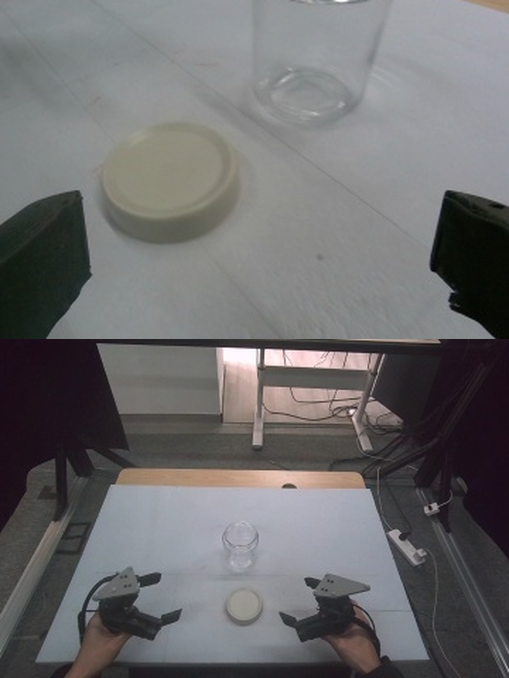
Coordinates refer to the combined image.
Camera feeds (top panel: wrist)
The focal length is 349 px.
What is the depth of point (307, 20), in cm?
20.6
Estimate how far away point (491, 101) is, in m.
0.261
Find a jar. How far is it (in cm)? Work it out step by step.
Position in the image: (320, 51)
Opposite edges: (253, 56), (373, 59)
Apparent span = sqrt((373 - 253)^2 + (59 - 56)^2) = 120 px
Actual span: about 8.2 cm
Depth = focal length * actual span / apparent span = 349 * 8.2 / 120 = 23.8 cm
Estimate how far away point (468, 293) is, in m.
0.076
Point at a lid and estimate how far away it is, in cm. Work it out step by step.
Position in the image: (170, 181)
Opposite edges: (101, 193), (238, 172)
Apparent span = sqrt((238 - 101)^2 + (193 - 172)^2) = 139 px
Actual span: about 8.0 cm
Depth = focal length * actual span / apparent span = 349 * 8.0 / 139 = 20.1 cm
